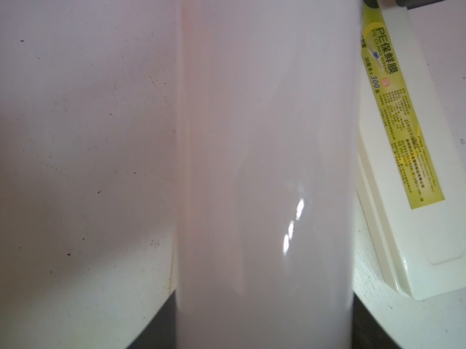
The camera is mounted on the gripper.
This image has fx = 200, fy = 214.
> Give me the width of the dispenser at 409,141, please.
Looks like 8.0 cm.
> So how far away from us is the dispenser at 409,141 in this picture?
Estimated at 16.9 cm.
